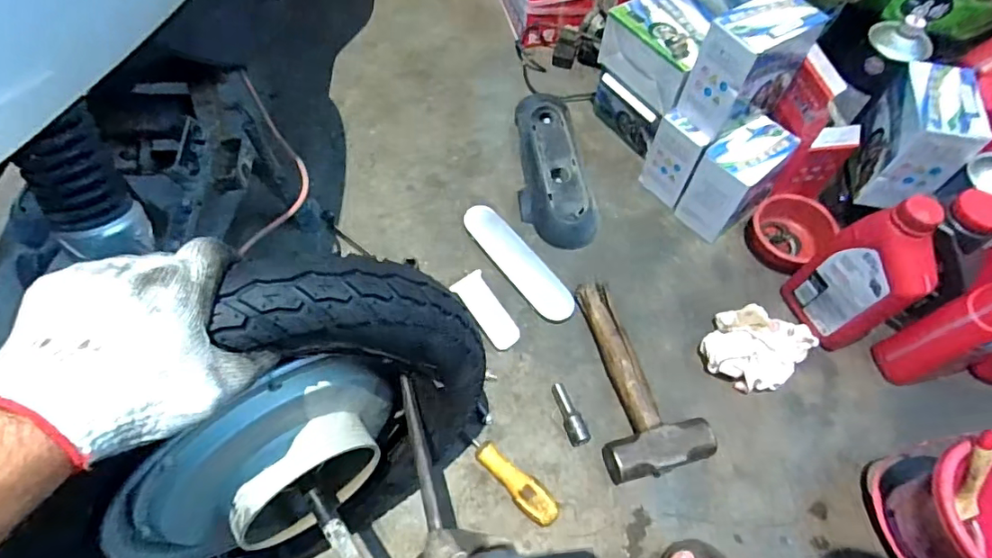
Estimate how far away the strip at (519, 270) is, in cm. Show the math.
Edge pixels: (469, 208), (569, 318)
True span parallel to the image plane ~ 21.4 cm
Span in the image = sqrt((569 - 469)**2 + (318 - 208)**2) = 149 px
Focal length ~ 540 px
Distance from the camera = focal length * true span / span in the image = 540 * 21.4 / 149 = 77.6 cm
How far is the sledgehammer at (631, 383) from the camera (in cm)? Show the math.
Edge pixels: (594, 282), (663, 473)
True span parallel to the image plane ~ 25.8 cm
Span in the image = sqrt((663 - 594)**2 + (473 - 282)**2) = 203 px
Distance from the camera = focal length * true span / span in the image = 540 * 25.8 / 203 = 68.6 cm
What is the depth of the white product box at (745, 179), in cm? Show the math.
Edge pixels: (776, 122), (696, 233)
True span parallel to the image plane ~ 19.8 cm
Span in the image = sqrt((776 - 696)**2 + (233 - 122)**2) = 137 px
Distance from the camera = focal length * true span / span in the image = 540 * 19.8 / 137 = 78.0 cm
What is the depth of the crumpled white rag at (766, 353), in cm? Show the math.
Edge pixels: (714, 315), (801, 362)
True span parallel to the image plane ~ 13.1 cm
Span in the image = sqrt((801 - 714)**2 + (362 - 315)**2) = 99 px
Distance from the camera = focal length * true span / span in the image = 540 * 13.1 / 99 = 71.5 cm
